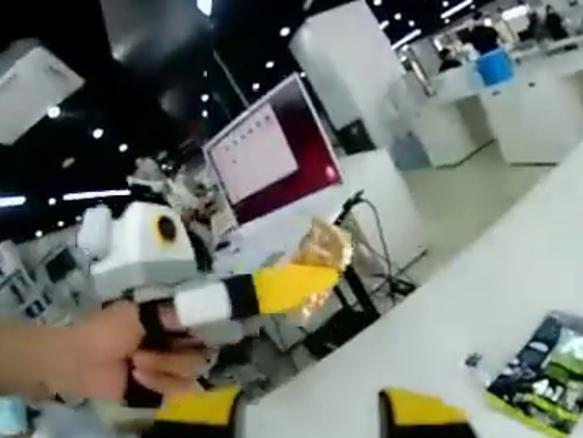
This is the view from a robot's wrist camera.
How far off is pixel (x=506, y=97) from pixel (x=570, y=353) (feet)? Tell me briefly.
The distance is about 9.8 feet.
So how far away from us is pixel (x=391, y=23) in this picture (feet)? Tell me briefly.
Pixel (x=391, y=23) sits about 15.9 feet away.
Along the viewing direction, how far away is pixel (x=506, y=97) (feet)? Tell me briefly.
About 8.1 feet.
